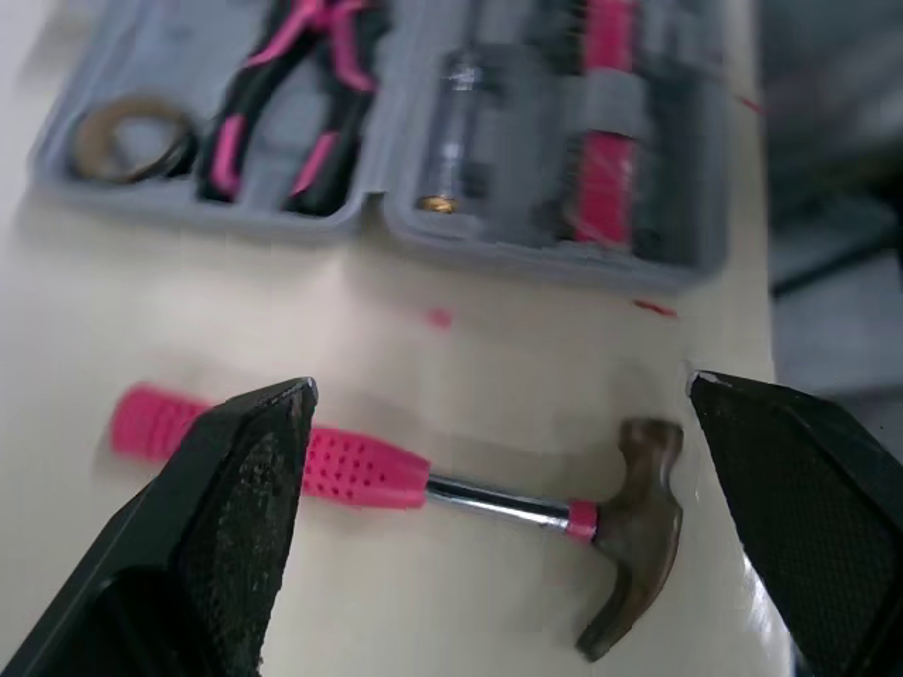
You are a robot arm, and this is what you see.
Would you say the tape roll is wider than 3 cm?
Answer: yes
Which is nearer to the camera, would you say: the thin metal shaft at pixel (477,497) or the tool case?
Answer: the thin metal shaft
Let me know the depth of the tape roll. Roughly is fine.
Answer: about 19 cm
